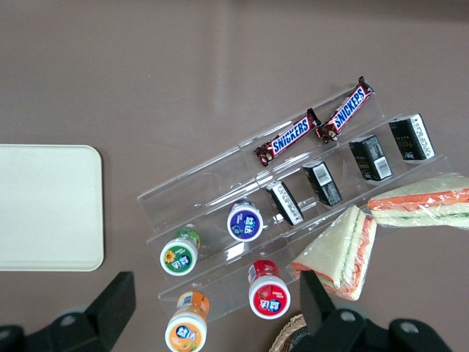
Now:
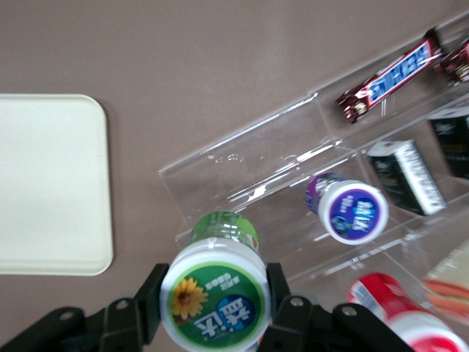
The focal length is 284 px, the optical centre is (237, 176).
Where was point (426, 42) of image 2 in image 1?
[306, 117]
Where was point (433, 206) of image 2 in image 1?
[296, 219]
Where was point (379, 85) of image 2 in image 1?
[279, 142]
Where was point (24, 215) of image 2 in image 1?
[40, 228]
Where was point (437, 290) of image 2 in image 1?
[295, 268]
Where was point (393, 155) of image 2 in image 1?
[272, 189]
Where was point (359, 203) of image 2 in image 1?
[247, 218]
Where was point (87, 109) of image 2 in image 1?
[88, 154]
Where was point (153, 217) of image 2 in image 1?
[133, 229]
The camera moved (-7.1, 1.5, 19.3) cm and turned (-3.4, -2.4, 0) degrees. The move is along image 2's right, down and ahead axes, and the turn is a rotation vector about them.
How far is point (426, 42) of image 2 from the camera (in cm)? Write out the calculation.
In image 1: (306, 117)
Lens distortion: small
With the camera's turn undone = (306, 117) rotated by (3.4, 2.4, 0) degrees = (320, 98)
Parallax in x = 320 - 426 = -106 px
Pixels from centre = 320 - 237 = 83 px
Depth = (focal length * move right - pixels from centre * move ahead) / parallax = (284 * (-7.1) - 83 * 19.3) / (-106) = (-2016.4 - 1601.9) / (-106) = -3618.3 / (-106) = 34.1 cm
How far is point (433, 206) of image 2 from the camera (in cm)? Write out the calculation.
In image 1: (296, 219)
Lens distortion: small
With the camera's turn undone = (296, 219) rotated by (3.4, 2.4, 0) degrees = (308, 202)
Parallax in x = 308 - 433 = -125 px
Pixels from centre = 308 - 237 = 71 px
Depth = (focal length * move right - pixels from centre * move ahead) / parallax = (284 * (-7.1) - 71 * 19.3) / (-125) = (-2016.4 - 1370.3) / (-125) = -3386.7 / (-125) = 27.1 cm
